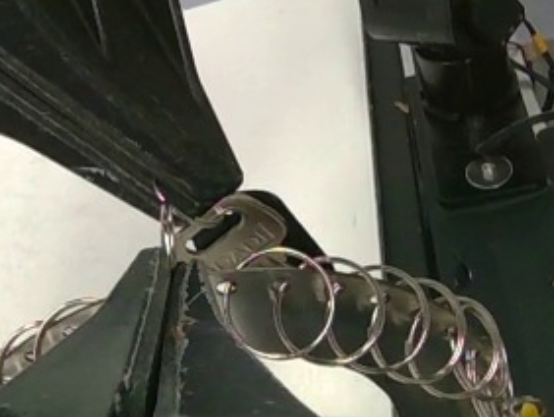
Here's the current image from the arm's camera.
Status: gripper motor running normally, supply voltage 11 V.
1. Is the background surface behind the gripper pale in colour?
Yes, the surface behind it is pale.
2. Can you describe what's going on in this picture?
Dark gripper fingers are holding a metal key by a thin ring, close to a curved metal strip lined with more shiny rings. Behind them is a pale surface, with some black equipment along the right side.
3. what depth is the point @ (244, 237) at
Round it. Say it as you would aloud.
seventeen centimetres
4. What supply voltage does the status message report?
11 V
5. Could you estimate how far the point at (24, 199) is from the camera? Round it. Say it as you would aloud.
sixty-nine centimetres
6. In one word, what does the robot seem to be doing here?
Grasping
